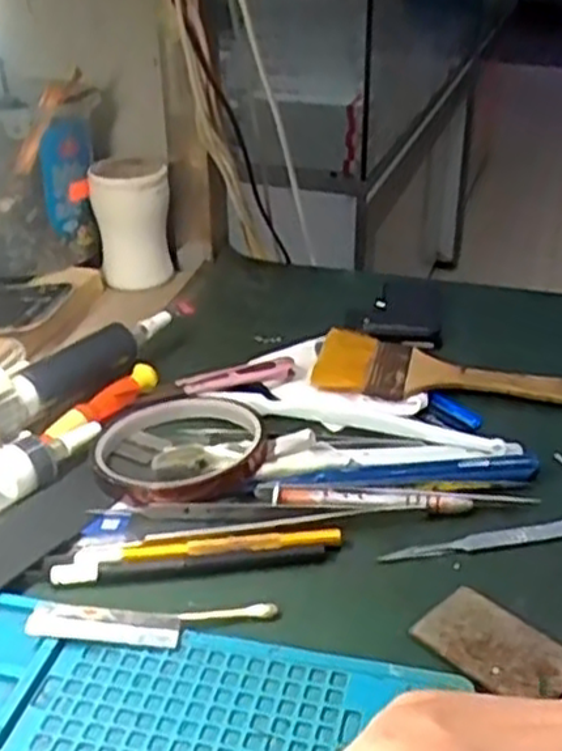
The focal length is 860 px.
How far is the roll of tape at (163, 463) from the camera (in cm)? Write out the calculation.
Opposite edges: (90, 460), (267, 440)
Actual size: about 9.1 cm
Apparent size = sqrt((267 - 90)^2 + (460 - 440)^2) = 178 px
Distance = focal length * actual size / apparent size = 860 * 9.1 / 178 = 44.0 cm
